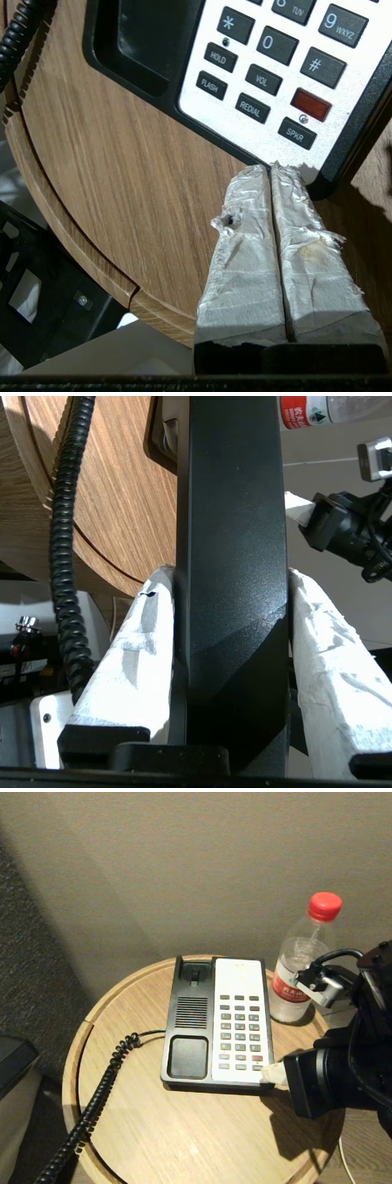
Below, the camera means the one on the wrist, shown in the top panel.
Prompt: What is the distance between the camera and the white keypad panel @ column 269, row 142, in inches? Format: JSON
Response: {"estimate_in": 5.8}

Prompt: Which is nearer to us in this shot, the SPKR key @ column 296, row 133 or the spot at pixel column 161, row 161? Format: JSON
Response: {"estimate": "SPKR key @ column 296, row 133"}

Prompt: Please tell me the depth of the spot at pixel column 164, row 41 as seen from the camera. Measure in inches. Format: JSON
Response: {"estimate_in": 7.1}

